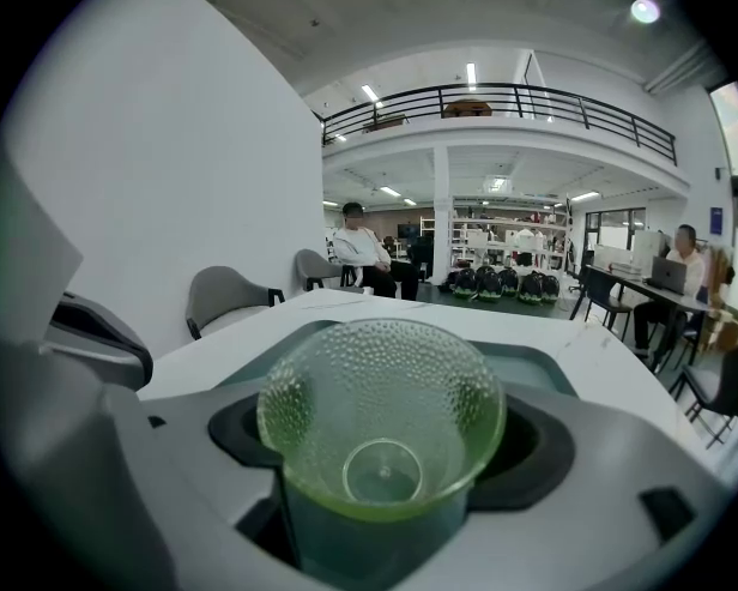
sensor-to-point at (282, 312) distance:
0.36 m.
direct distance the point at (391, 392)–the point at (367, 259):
1.62 m.
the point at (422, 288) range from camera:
2.90 m.
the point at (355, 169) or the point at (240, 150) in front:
The point at (240, 150).
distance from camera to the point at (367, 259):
1.67 m.
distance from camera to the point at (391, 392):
0.09 m.
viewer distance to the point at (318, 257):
1.53 m.
